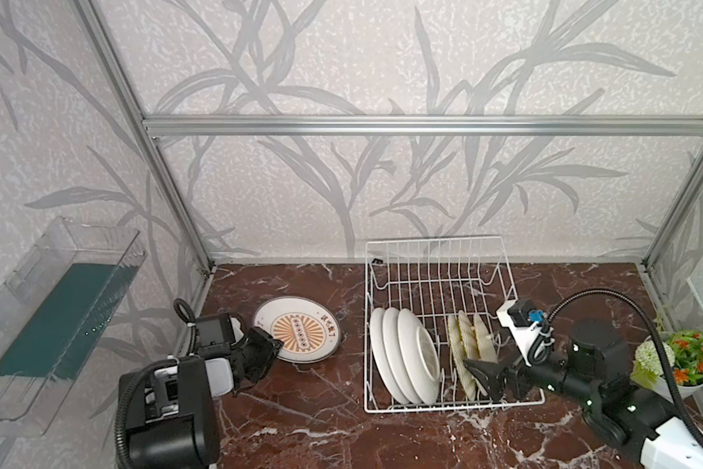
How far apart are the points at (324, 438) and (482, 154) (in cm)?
69.6
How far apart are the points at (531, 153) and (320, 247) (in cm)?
58.1
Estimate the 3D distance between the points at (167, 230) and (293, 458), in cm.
61.9
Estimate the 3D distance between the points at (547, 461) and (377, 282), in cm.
56.3
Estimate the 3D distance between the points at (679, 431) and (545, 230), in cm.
75.8
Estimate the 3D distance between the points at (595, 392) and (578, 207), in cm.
69.3
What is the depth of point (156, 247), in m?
1.063
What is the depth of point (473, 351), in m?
0.879
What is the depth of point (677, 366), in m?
0.867
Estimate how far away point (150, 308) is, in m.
1.036
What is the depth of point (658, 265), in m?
1.255
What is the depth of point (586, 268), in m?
1.233
